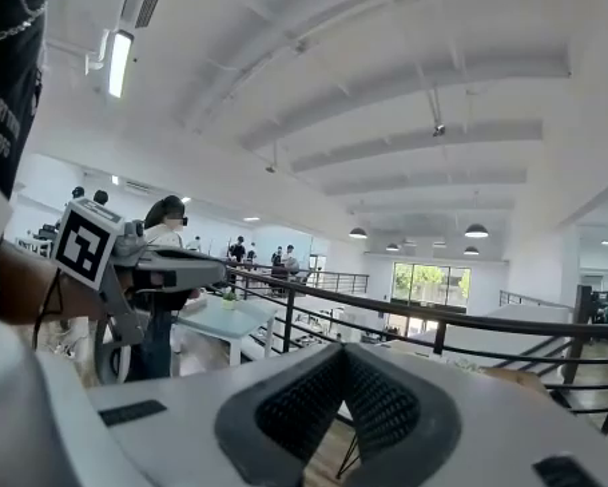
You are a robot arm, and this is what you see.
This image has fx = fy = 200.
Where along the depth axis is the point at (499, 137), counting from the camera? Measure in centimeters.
206.8 centimeters
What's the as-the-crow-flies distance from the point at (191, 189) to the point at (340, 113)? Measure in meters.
3.152 meters
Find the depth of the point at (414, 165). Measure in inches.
154.1 inches
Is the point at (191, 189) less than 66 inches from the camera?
No
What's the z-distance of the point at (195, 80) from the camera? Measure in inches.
91.9 inches
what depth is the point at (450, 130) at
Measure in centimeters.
259.4 centimeters
